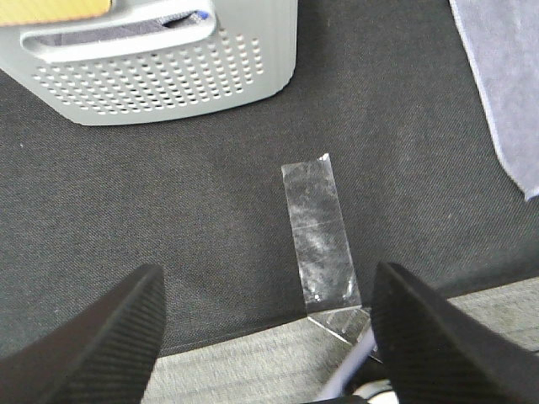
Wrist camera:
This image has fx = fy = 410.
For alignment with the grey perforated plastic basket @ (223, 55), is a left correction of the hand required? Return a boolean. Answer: True
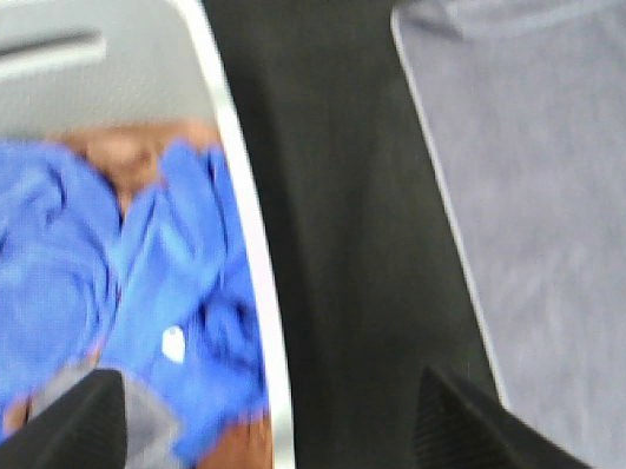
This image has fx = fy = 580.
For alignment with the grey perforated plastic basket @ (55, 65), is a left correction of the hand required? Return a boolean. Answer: True
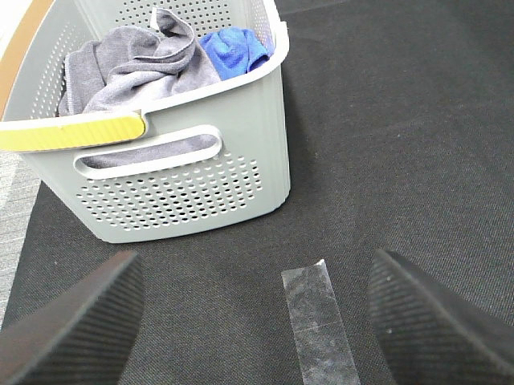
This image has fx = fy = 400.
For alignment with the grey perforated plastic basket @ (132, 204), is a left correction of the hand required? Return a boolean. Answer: True
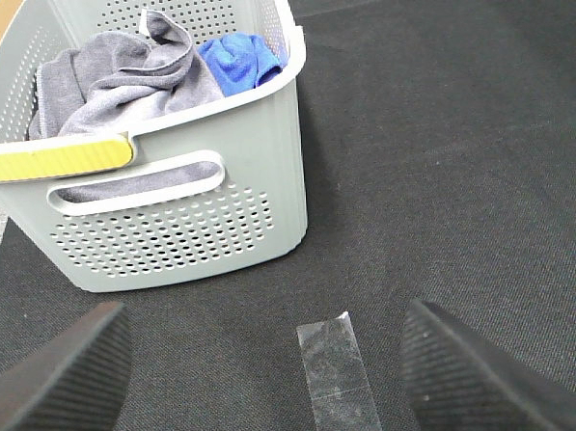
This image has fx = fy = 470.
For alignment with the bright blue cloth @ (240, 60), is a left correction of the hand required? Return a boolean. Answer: True
